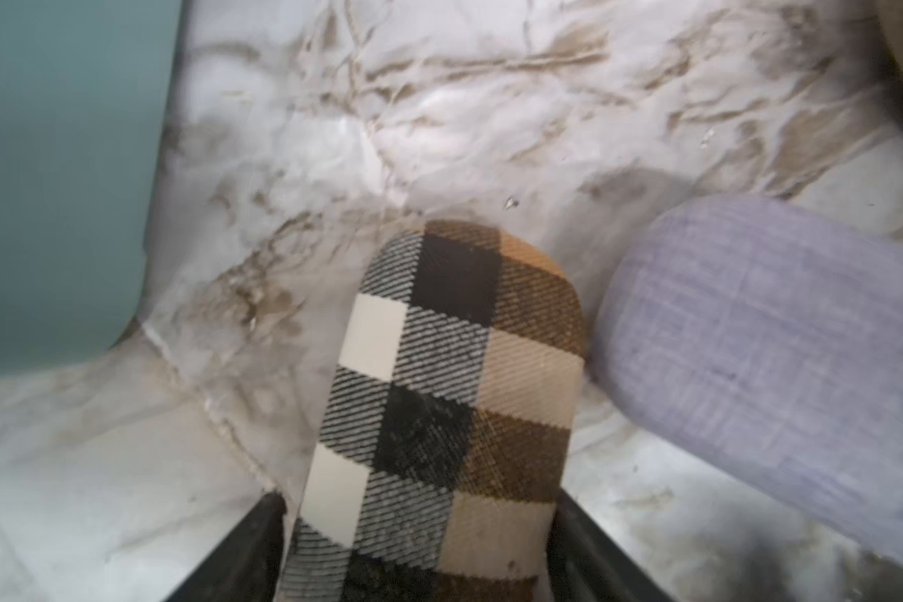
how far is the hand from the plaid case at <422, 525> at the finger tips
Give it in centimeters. Right now, the plaid case is 3cm from the gripper tips.
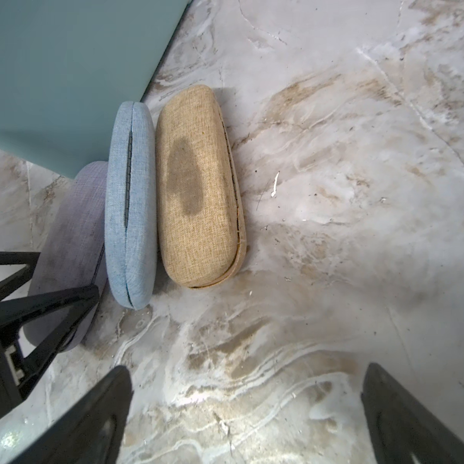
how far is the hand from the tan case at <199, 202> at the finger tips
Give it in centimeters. Right now, the tan case at <199, 202> is 11cm from the gripper tips.
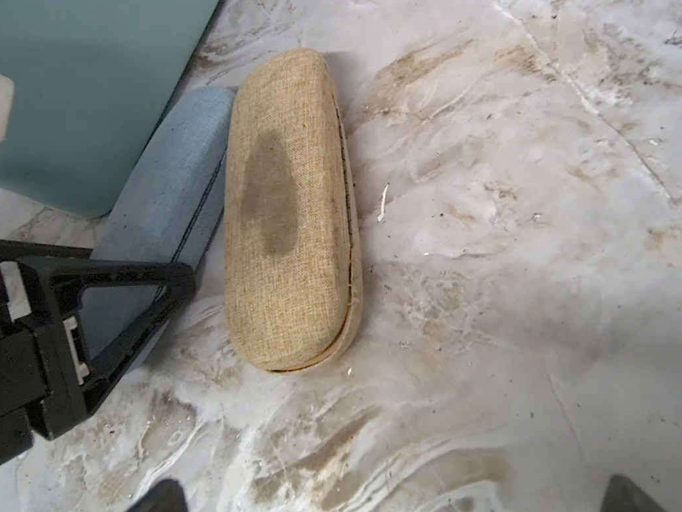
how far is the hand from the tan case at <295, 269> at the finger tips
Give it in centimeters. Right now, the tan case is 11cm from the gripper tips.
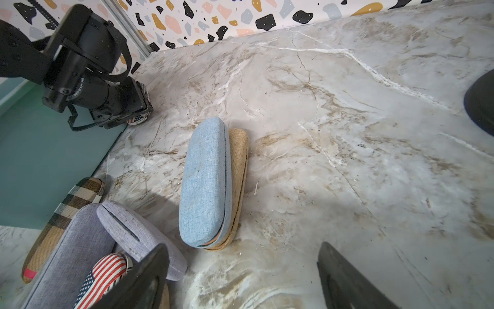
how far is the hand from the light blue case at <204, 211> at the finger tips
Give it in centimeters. Right now, the light blue case is 9cm from the gripper tips.
